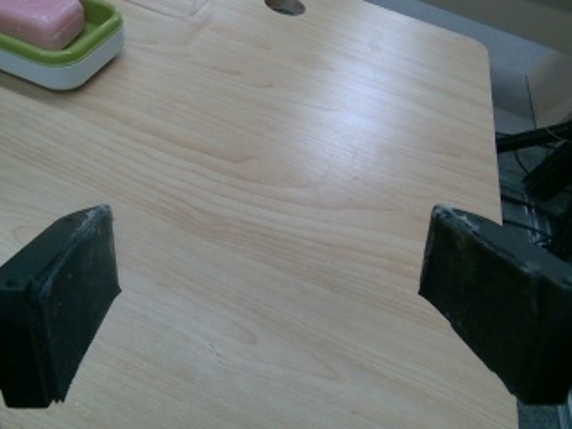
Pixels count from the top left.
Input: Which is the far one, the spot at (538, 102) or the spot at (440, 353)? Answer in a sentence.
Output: That's the spot at (538, 102).
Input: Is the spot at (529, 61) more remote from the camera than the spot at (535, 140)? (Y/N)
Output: Y
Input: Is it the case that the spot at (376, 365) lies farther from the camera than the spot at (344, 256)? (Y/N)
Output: N
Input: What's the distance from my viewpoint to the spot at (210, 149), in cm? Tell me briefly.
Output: Roughly 28.5 cm.
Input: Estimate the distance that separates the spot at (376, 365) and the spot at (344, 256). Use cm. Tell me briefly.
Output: Roughly 6.8 cm in a straight line.
